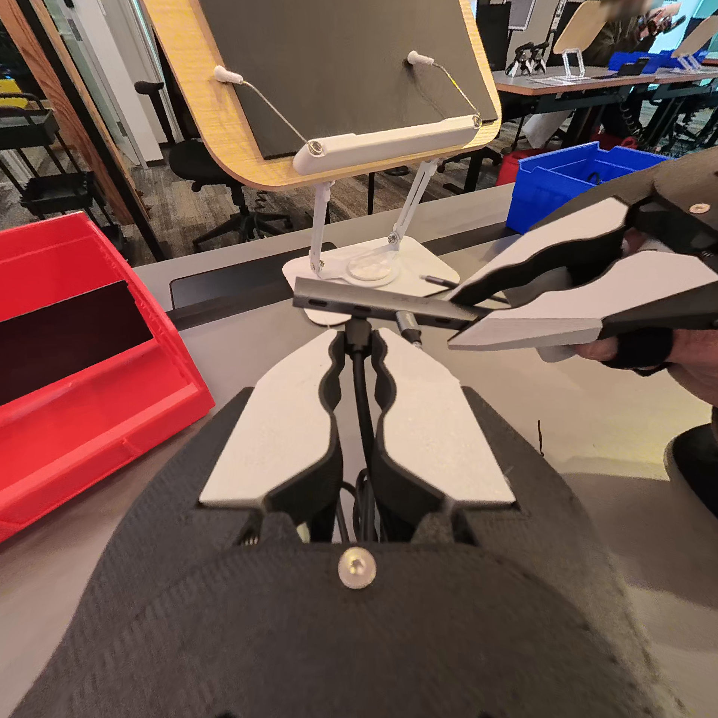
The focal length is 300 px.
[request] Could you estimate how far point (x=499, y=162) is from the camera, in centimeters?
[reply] 287 centimeters
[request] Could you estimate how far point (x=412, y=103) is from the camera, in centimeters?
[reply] 31 centimeters
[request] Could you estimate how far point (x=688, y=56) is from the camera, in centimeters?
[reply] 234 centimeters
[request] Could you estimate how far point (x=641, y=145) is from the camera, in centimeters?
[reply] 276 centimeters
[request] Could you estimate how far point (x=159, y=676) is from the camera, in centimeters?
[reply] 4 centimeters
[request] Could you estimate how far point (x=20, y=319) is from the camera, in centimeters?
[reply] 25 centimeters
